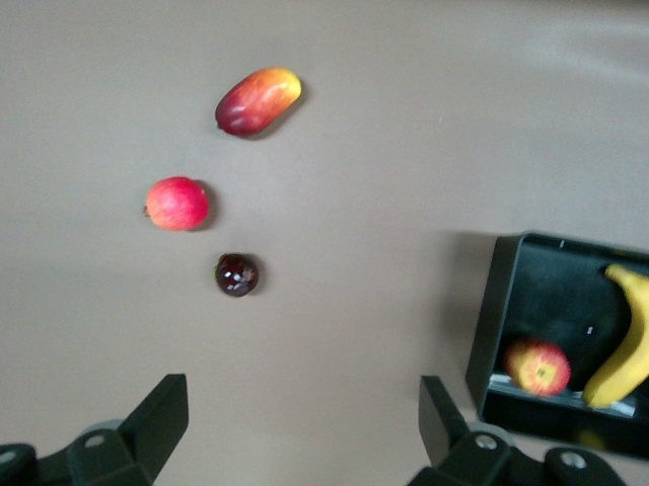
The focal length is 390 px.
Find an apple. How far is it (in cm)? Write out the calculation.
Position in the image: (537, 365)
Edge pixels: (536, 338), (536, 394)
Size in the image = 394 − 338 = 56 px
True size ≈ 7.0 cm
Distance from the camera = focal length × true size ÷ size in the image = 390 × 7.0 ÷ 56 = 48.8 cm
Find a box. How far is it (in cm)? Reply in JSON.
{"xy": [549, 291], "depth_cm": 54.5}
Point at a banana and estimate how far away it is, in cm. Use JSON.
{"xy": [623, 372], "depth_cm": 51.3}
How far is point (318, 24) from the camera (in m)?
0.54
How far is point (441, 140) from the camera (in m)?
0.54
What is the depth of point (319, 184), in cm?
55.8
